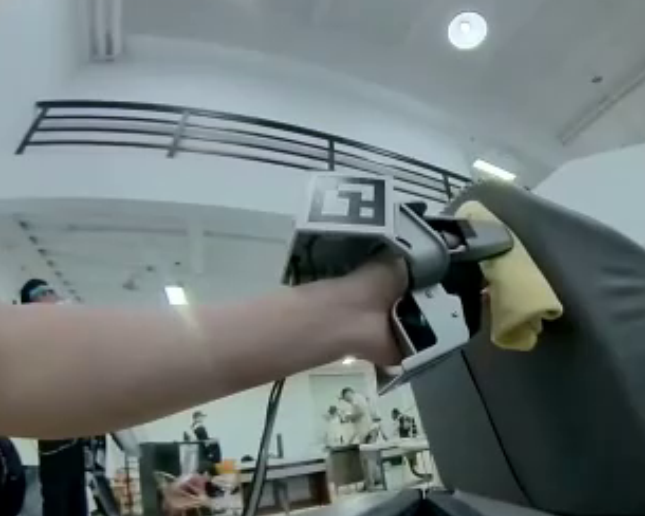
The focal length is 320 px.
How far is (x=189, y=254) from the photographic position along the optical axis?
11.796ft

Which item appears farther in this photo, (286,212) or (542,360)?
(286,212)

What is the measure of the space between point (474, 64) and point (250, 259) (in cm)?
479.8

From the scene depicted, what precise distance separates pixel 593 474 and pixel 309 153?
360.7 cm

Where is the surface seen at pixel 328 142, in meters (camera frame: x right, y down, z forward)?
(0.034, -1.280, 3.646)

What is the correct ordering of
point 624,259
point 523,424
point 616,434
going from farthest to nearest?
point 523,424 > point 624,259 > point 616,434

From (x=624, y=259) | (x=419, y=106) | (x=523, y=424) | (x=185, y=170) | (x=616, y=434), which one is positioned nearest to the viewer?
(x=616, y=434)

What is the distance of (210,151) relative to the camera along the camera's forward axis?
3.209 m

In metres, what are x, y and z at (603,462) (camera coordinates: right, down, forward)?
(0.251, 0.183, 0.177)

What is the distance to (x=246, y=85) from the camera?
4.079 metres

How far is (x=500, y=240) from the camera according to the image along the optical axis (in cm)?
25.8

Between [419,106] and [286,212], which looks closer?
[286,212]

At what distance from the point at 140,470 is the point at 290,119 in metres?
4.740

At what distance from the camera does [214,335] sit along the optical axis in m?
0.206

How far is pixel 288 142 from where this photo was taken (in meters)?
3.458

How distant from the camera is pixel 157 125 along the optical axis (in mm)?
3225

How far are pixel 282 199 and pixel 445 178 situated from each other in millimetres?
2244

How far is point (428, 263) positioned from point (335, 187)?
0.293ft

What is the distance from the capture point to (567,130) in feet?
18.617

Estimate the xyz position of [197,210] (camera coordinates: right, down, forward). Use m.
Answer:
(-1.015, -0.398, 2.725)

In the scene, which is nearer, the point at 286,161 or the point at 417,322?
the point at 417,322

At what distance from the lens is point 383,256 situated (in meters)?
0.232

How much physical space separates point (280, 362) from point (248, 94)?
14.494 ft
